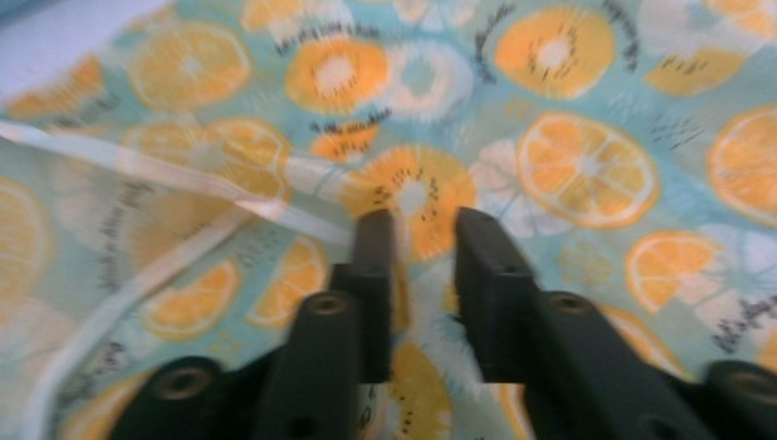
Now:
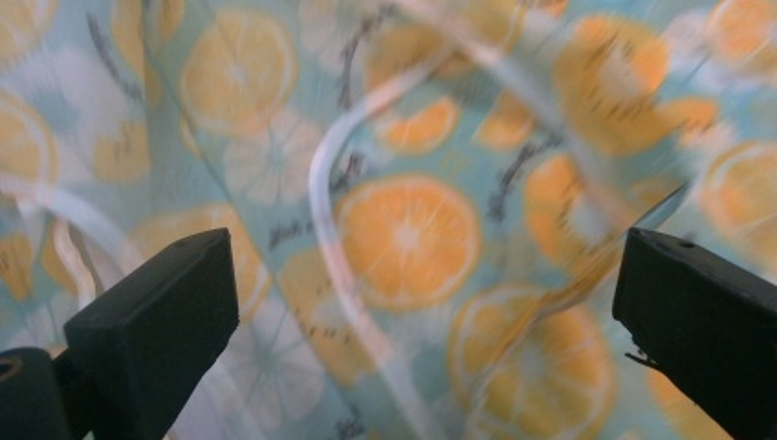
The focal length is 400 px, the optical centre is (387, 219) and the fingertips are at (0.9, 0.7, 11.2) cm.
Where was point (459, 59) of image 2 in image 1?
[253, 220]
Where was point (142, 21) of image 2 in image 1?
out of view
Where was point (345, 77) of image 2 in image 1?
[109, 256]
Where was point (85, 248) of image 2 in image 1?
out of view
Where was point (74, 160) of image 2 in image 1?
out of view
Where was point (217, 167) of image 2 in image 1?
out of view
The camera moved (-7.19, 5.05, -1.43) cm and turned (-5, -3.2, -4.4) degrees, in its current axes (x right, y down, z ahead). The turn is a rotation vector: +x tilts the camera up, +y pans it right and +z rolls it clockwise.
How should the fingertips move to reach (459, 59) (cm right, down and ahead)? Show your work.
In image 1: (253, 220)
Lens distortion: small
With the camera's turn undone = (253, 220) rotated by (5, 3.2, 4.4) degrees = (278, 176)
Shift in x = 278 − 459 = -181 px
Pixels from centre = 278 − 387 = -109 px
Depth = (focal length × move right − pixels from centre × move ahead) ÷ shift = (400 × (-7.19) − (-109) × (-1.43)) ÷ (-181) = (-2876 − 155.87) ÷ (-181) = -3031.87 ÷ (-181) = 16.8 cm
Right of the camera = (x − centre x) × depth ÷ focal length = (459 − 387) × 16.8 ÷ 400 = 3.0 cm
Down from the camera = (y − centre y) × depth ÷ focal length = (59 − 219) × 16.8 ÷ 400 = -6.7 cm
Offset = (right, down, depth) − fingertips = (3.0, -6.7, 16.8) − (0.9, 0.7, 11.2) = (2.1, -7.4, 5.6) cm
Is that point where the fingertips would close? no
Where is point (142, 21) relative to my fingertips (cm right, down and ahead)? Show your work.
In image 1: out of view, so can't triangulate
Depth ≈ 20.3 cm
Right of the camera ≈ -12.6 cm
Down from the camera ≈ -10.2 cm
Offset = (right, down, depth) − fingertips = (-12.6, -10.2, 20.3) − (0.9, 0.7, 11.2) = (-13.5, -10.9, 9.1) cm
Is that point where the fingertips would close? no
